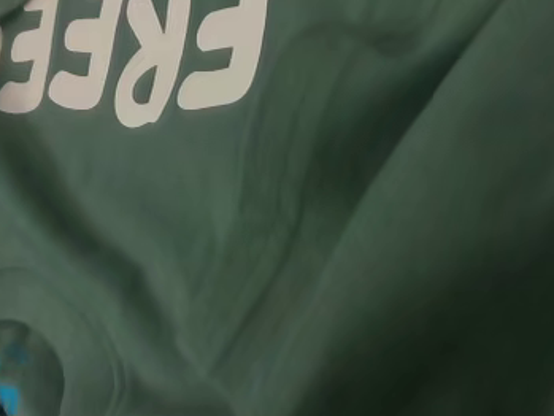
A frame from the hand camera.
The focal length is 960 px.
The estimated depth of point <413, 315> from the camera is 9 inches.
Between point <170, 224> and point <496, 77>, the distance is 5 inches.
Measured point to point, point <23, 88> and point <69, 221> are 3 inches apart.
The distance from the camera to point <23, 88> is 15 inches.
